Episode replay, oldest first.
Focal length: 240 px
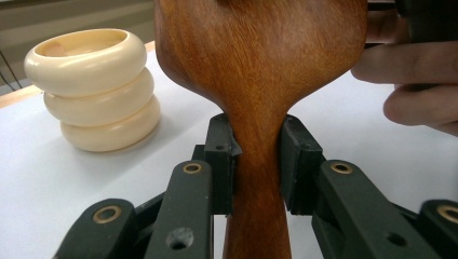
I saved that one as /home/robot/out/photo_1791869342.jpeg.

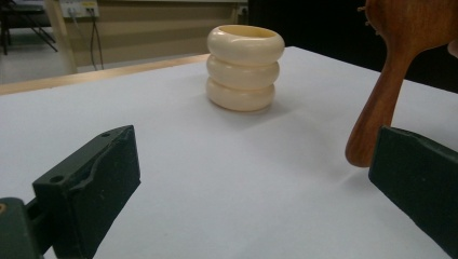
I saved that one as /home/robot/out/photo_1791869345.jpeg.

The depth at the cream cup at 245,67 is 296mm.
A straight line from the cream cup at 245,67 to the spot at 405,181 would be 241mm long.
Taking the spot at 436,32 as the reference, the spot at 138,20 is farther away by 1244mm.
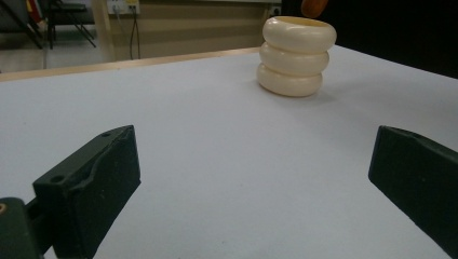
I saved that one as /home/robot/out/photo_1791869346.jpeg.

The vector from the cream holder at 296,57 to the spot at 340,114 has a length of 99mm.
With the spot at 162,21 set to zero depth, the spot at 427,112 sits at -1120mm.
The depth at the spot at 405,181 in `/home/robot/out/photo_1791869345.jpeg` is 78mm.
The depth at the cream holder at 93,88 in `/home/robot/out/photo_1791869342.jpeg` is 198mm.
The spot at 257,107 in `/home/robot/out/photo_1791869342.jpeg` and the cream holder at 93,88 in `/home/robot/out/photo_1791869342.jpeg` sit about 175mm from each other.
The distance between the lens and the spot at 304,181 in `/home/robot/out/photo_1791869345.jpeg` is 228mm.
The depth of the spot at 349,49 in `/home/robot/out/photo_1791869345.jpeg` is 841mm.
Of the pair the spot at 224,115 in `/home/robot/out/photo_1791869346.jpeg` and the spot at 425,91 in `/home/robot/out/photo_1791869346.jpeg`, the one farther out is the spot at 425,91 in `/home/robot/out/photo_1791869346.jpeg`.
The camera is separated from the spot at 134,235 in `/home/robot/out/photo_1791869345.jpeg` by 169mm.
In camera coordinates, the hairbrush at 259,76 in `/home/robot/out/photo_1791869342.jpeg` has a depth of 76mm.
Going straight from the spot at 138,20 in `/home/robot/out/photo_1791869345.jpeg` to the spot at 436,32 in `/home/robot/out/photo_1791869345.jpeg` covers 1549mm.
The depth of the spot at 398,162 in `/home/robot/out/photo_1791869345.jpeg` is 81mm.
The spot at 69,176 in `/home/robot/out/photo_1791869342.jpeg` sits 221mm from the camera.
